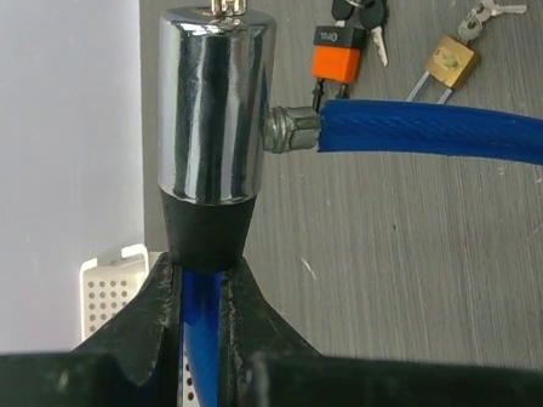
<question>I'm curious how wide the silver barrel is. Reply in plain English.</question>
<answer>Something like 2.3cm.</answer>
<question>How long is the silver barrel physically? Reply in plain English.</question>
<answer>I'd say 3.9cm.</answer>
